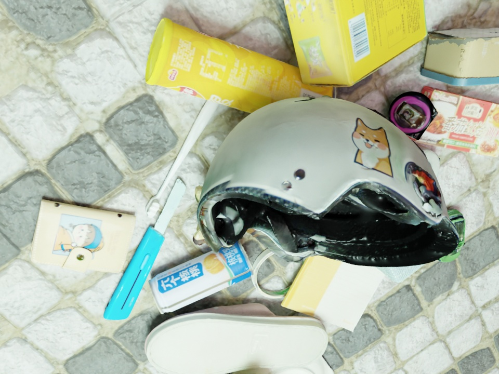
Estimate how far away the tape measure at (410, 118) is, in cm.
62.8
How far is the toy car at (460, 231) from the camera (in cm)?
75.1
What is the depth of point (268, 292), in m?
0.693
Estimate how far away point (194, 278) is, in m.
0.617
